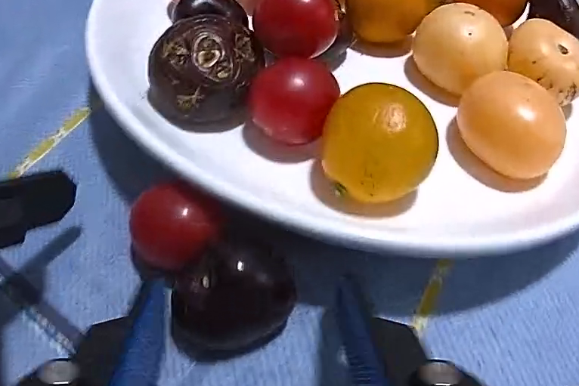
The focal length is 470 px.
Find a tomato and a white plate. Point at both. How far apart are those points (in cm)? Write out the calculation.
Tomato: at (293, 94), depth: about 15.1 cm
White plate: at (465, 210), depth: about 14.7 cm
Offset in the image plane: about 7.1 cm
Depth offset = 15.1 - 14.7 = 0.4 cm
Straight-line distance = sqrt(offset in the image plane^2 + depth offset^2) = sqrt(7.1^2 + 0.4^2) = 7.1 cm
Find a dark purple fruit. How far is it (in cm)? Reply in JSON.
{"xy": [234, 298], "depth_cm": 11.4}
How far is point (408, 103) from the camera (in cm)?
13.4
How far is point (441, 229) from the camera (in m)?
0.139
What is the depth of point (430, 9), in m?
0.195
